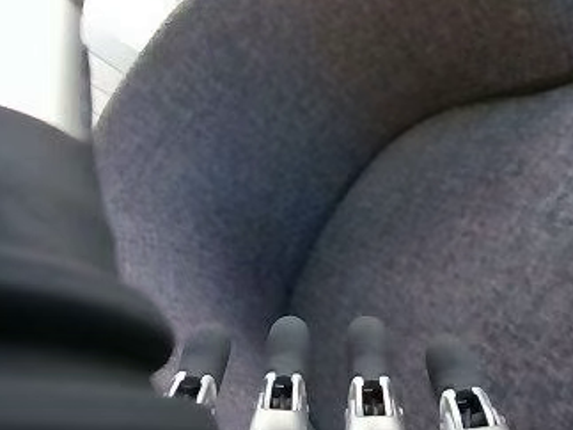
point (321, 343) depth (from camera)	28.1 inches
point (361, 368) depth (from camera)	5.5 inches
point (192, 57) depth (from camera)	34.9 inches
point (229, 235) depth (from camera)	34.4 inches
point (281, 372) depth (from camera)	5.4 inches
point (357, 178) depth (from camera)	36.6 inches
